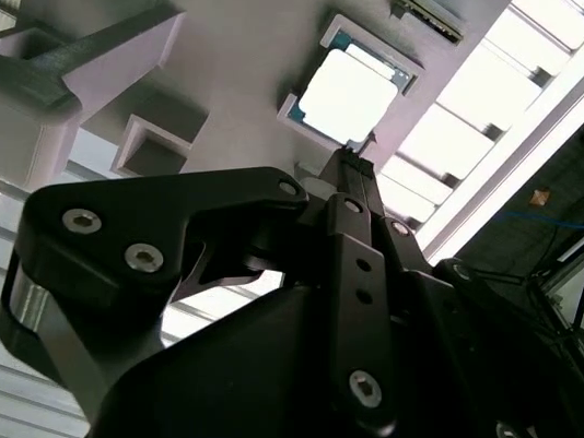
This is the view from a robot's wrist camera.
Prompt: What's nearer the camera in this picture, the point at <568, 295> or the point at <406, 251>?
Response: point at <406, 251>

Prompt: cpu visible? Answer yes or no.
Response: Yes.

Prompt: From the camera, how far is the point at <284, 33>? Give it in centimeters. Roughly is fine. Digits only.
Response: 22

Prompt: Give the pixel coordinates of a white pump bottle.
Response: Not in the image.

